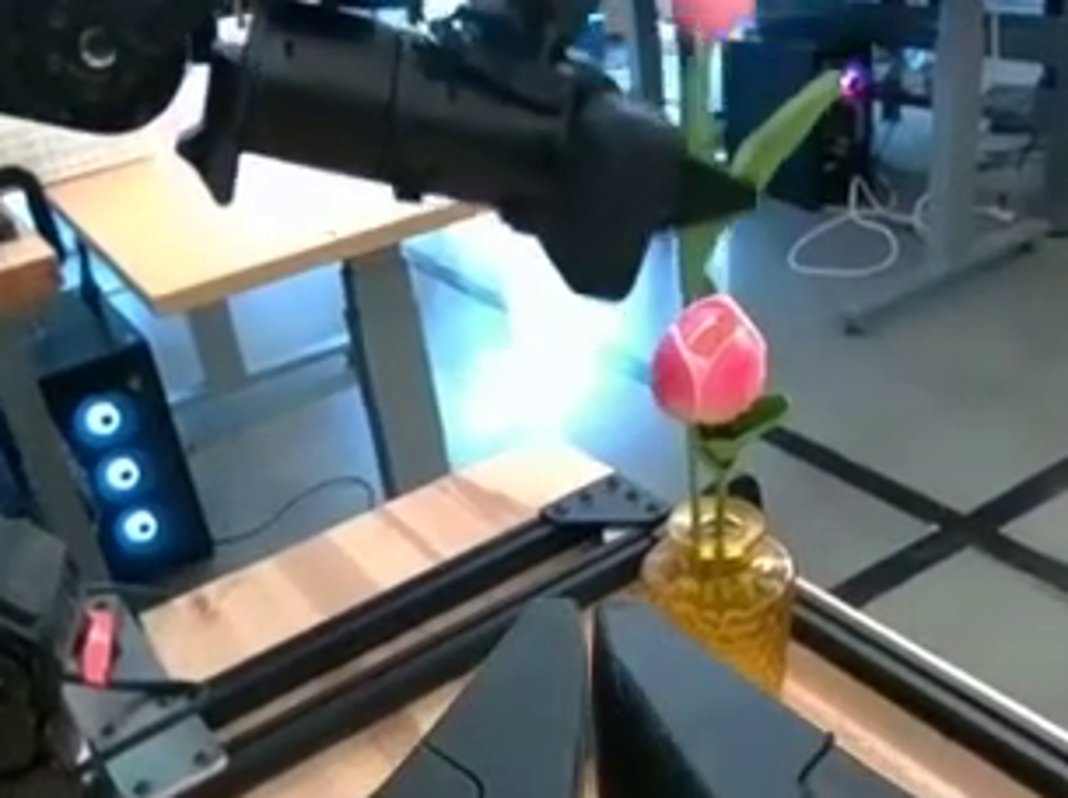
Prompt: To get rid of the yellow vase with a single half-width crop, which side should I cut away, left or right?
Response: Right.

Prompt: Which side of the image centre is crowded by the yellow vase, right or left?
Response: Right.

